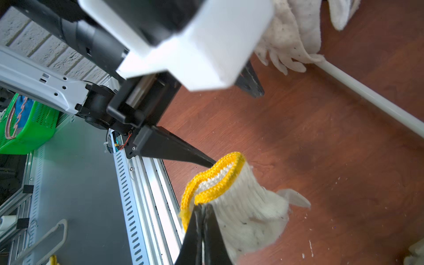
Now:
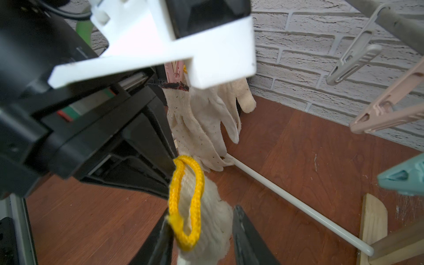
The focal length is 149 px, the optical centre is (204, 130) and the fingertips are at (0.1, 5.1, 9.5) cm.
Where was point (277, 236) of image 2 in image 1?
[356, 150]
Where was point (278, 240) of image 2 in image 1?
[355, 154]
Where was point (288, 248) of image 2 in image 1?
[367, 164]
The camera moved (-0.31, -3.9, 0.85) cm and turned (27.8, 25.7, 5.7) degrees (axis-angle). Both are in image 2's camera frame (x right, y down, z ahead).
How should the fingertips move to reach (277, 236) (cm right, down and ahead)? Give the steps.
In image 1: (356, 150)
Lens distortion: small, but non-square pixels can throw off triangulation
Depth: about 27.0 cm
Right of the camera: about 13.3 cm
Down from the camera: about 18.1 cm
Offset = (right, down, depth) - fingertips = (13.3, 18.1, 27.0) - (0.1, 5.1, 9.5) = (13.2, 13.0, 17.5) cm
Would closing now pinch that exact spot? no
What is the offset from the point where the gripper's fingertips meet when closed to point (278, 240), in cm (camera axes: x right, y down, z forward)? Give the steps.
In image 1: (355, 154)
Lens distortion: small, but non-square pixels can throw off triangulation
Depth: about 26.6 cm
Right of the camera: about 13.3 cm
Down from the camera: about 18.4 cm
Offset = (right, down, depth) - fingertips = (13.3, 18.4, 26.6) - (0.1, 5.1, 9.5) = (13.2, 13.3, 17.1) cm
Would closing now pinch that exact spot? no
